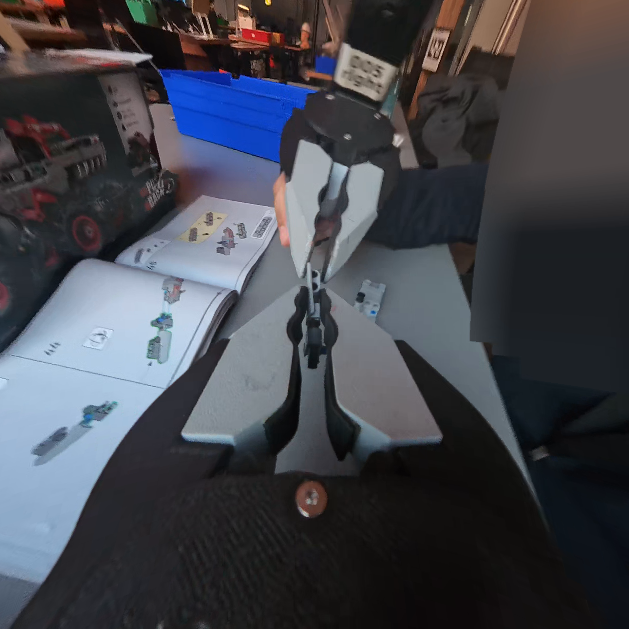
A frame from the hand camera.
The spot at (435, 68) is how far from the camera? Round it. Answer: Somewhere near 256 cm.
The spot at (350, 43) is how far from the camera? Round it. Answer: Somewhere near 17 cm.
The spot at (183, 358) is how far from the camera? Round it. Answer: Somewhere near 18 cm.
